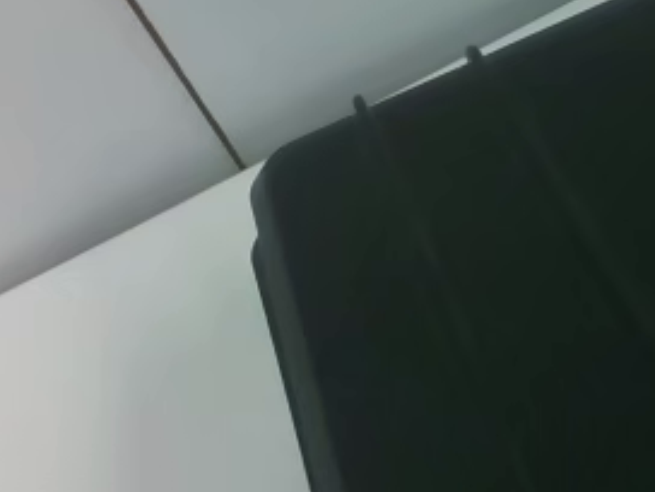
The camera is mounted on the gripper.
depth of the spot at pixel (39, 109)
I need it in inches. Just the number.
15.7
Guess how far the spot at pixel (410, 10) is from the lens. I need it in inches. Just the number.
16.3
In this photo, does the spot at pixel (174, 174) lie less than 10 in from the point the shot was taken from?
no
The spot at pixel (198, 300) is how far from the camera (inches)? Just the number.
16.1
